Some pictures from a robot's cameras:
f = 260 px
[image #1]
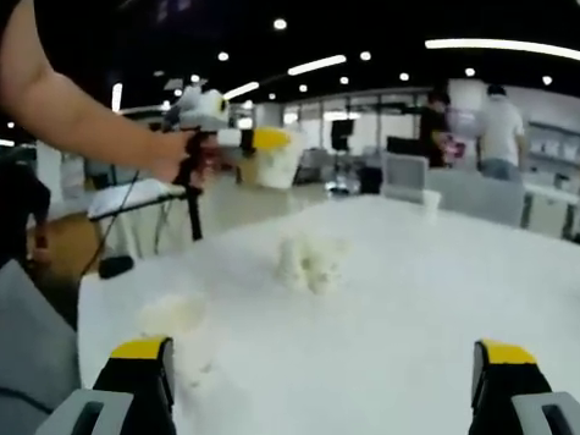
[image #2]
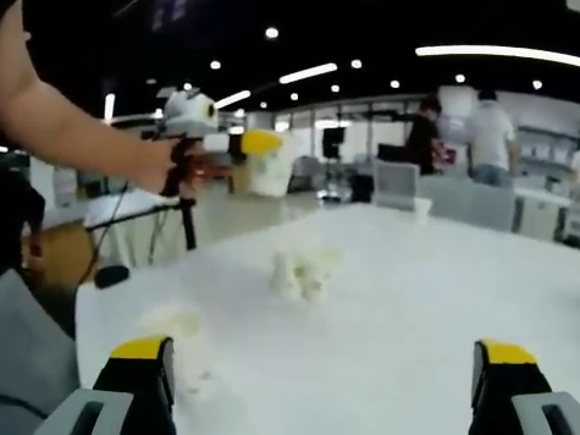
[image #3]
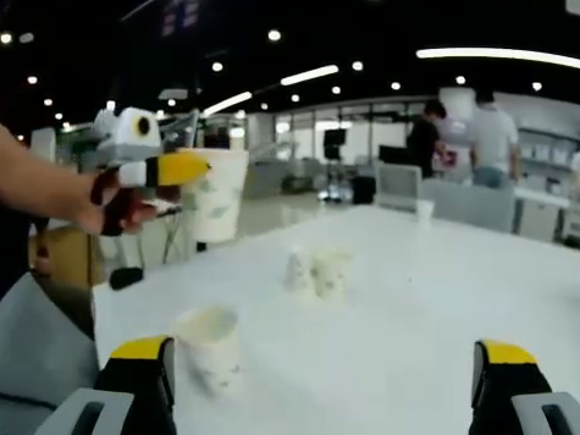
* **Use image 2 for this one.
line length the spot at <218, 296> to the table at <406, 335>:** 340mm
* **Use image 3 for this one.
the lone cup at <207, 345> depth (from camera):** 225mm
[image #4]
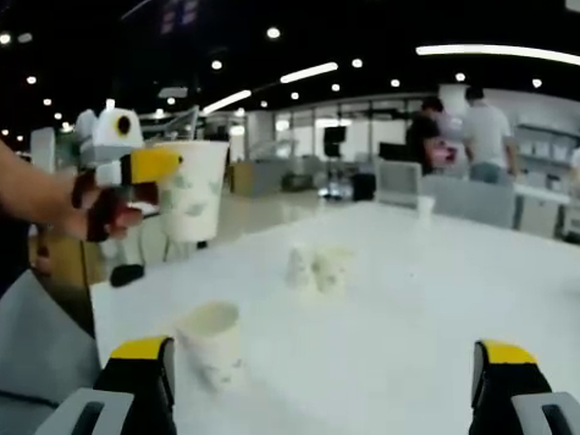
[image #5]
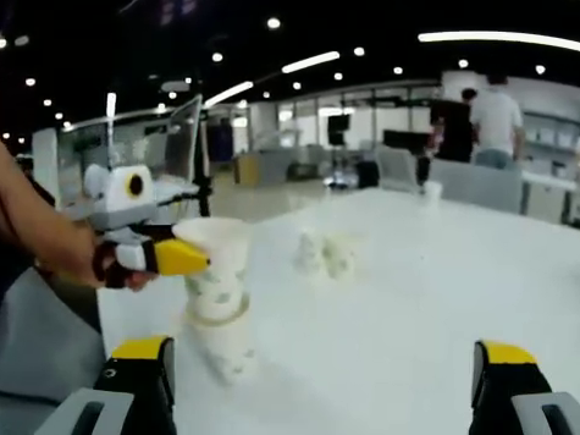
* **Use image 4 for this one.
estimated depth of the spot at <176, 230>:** 209mm
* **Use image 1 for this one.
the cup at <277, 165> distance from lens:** 356mm
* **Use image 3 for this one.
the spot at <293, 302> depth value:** 467mm
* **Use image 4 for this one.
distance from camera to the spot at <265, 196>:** 5789mm
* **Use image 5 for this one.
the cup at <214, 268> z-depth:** 201mm
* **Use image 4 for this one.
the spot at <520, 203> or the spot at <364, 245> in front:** the spot at <364, 245>
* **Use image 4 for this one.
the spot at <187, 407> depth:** 226mm
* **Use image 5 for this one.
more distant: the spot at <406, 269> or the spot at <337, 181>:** the spot at <337, 181>
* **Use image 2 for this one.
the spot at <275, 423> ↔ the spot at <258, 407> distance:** 30mm
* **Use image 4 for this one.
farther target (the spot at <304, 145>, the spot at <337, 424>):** the spot at <304, 145>
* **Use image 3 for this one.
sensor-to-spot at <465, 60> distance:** 3155mm
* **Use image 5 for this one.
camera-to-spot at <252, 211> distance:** 3985mm
